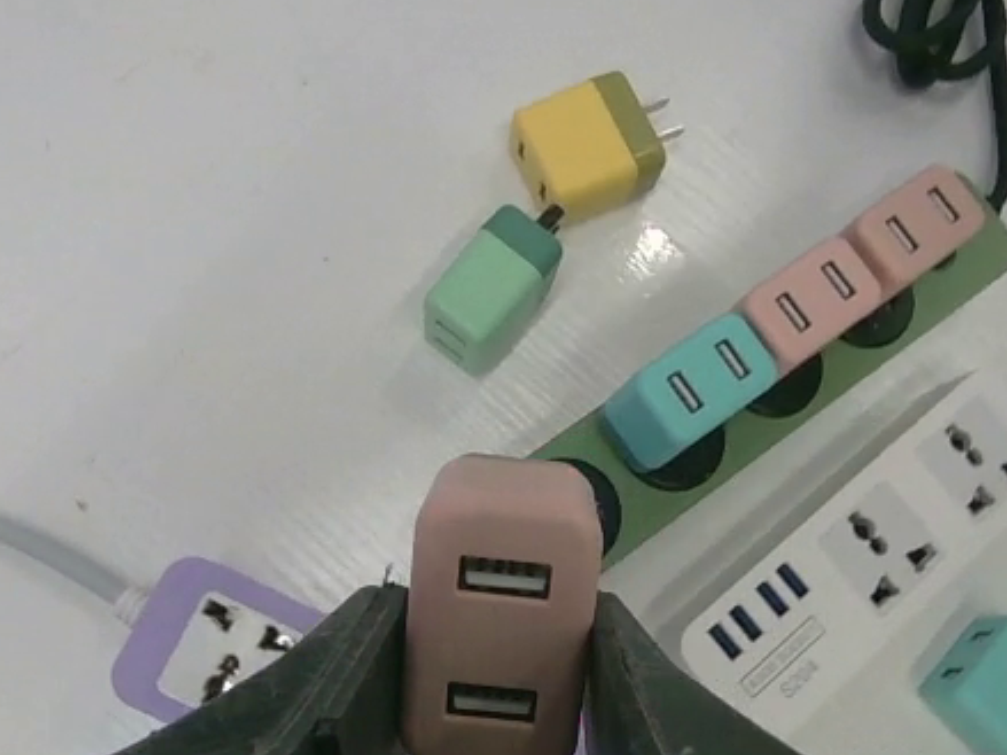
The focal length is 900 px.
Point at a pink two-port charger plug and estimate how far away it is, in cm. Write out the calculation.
Position in the image: (501, 547)
Endpoints: (409, 605), (592, 624)
Apparent size = √((592 - 409)² + (624 - 605)²) = 184 px
True size ≈ 2.5 cm
Distance from the camera = focal length × true size / apparent size = 900 × 2.5 / 184 = 12.2 cm
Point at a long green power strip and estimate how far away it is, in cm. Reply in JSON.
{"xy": [693, 469], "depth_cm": 29.8}
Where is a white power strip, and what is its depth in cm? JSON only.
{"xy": [881, 538], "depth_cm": 30.3}
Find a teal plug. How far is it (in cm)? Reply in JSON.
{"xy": [689, 391], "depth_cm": 25.4}
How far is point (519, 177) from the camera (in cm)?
34.0
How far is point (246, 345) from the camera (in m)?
0.318
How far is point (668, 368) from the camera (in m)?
0.253
